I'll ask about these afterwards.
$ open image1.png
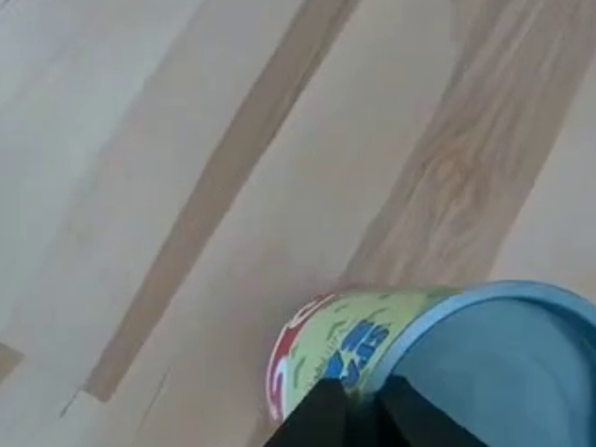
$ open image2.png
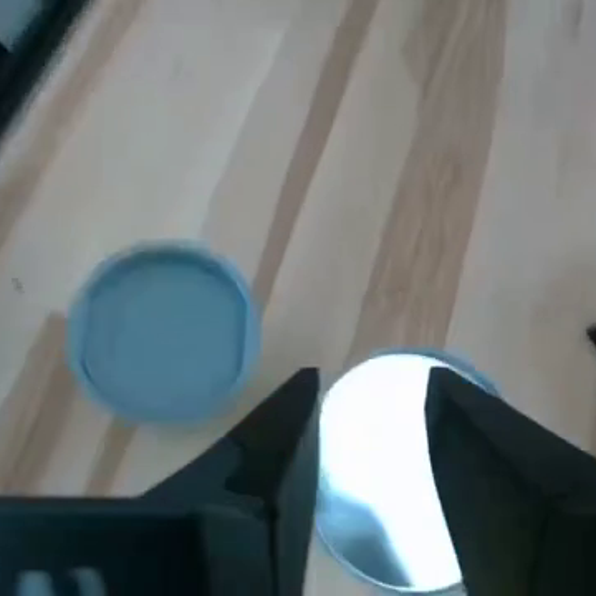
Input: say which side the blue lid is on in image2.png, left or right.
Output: left
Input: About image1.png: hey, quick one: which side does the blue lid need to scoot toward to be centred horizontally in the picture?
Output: left
